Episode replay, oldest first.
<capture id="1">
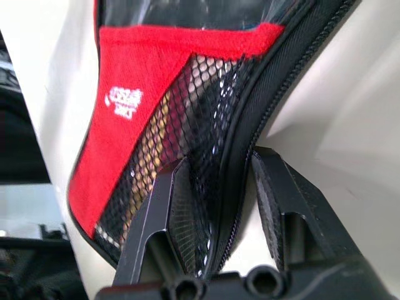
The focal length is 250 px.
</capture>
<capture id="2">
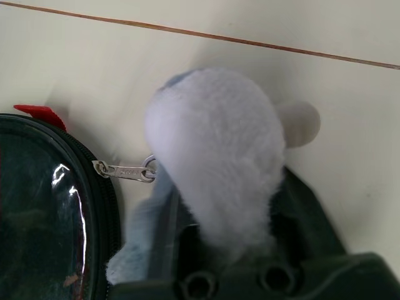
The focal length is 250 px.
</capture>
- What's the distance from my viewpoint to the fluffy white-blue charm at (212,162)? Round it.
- 2 inches, roughly.
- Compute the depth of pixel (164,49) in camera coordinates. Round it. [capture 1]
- Around 4 inches.
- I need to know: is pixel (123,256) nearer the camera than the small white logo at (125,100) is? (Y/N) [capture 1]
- Y.
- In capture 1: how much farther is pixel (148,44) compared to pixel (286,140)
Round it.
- About 1 inch.
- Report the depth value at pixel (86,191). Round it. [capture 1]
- About 6 inches from the camera.
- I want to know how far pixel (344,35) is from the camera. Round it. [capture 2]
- Somewhere near 6 inches.
